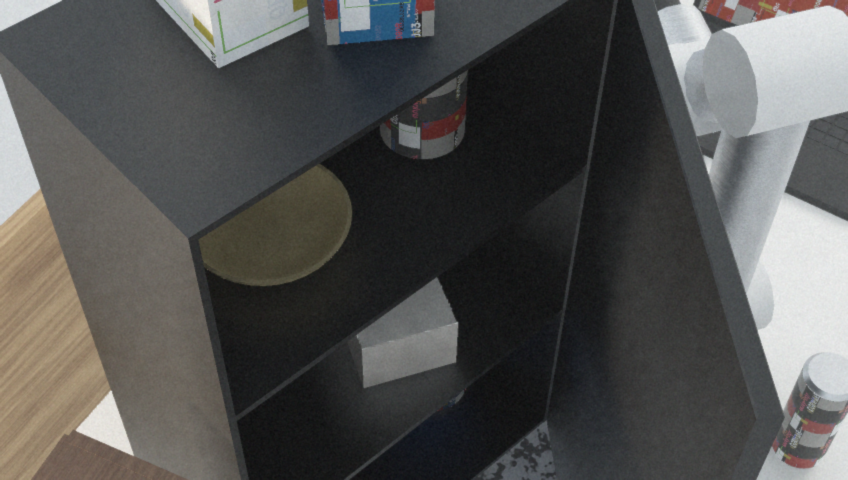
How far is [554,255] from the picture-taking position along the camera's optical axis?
104.5 centimetres

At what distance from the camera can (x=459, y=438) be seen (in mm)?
1215

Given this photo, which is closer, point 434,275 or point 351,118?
point 351,118

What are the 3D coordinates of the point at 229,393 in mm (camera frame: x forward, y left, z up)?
(772, 122, -97)

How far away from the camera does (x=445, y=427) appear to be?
1222mm

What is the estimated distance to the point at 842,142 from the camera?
146.7cm

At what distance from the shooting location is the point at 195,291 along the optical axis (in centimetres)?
69.0

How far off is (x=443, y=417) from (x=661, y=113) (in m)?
0.58

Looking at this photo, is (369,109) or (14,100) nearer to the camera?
(369,109)

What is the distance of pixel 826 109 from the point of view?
0.95m

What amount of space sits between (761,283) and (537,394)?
0.24m

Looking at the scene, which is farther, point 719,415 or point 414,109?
point 414,109

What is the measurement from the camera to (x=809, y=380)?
1.11 metres

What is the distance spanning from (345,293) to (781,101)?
1.183ft

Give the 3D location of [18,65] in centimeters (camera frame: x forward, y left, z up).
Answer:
(72.9, 24.1, 10.4)

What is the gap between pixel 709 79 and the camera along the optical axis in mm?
986

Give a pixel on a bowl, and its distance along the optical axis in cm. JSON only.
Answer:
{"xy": [282, 232], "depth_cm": 88.8}

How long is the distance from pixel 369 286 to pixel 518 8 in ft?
0.73
